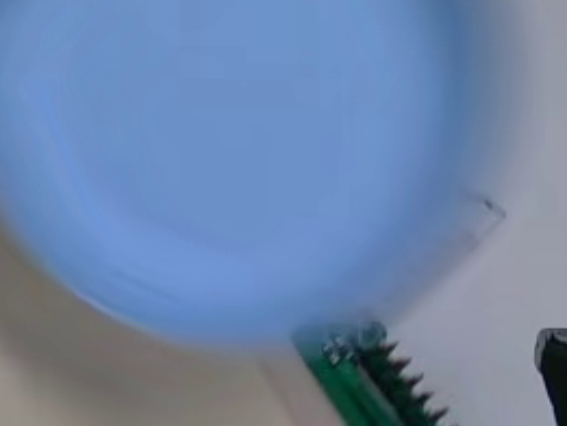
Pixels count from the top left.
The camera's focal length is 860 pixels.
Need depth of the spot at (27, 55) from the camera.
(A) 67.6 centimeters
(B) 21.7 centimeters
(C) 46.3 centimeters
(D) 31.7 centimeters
D

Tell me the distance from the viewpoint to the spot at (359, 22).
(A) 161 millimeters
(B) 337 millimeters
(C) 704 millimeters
B

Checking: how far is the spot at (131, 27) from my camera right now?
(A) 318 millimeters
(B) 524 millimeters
A

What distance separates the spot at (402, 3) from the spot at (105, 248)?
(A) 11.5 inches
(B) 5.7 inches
B

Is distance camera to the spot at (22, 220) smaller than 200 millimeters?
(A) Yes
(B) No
B

